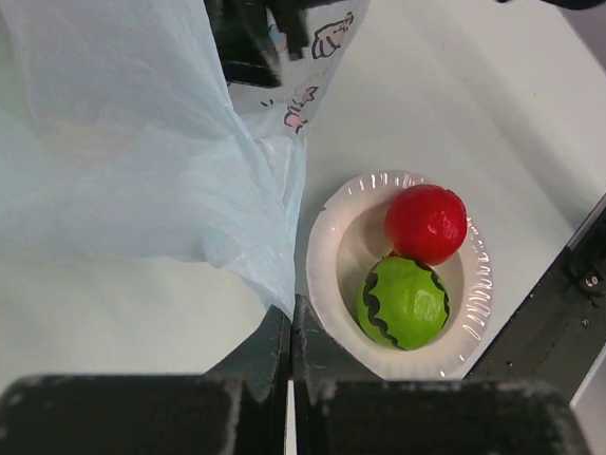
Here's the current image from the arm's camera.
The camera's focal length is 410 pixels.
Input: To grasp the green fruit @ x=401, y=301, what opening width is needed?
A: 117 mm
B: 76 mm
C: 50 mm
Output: B
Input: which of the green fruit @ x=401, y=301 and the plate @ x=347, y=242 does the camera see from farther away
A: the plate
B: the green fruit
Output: A
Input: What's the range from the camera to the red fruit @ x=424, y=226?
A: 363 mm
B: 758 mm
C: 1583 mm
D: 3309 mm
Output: A
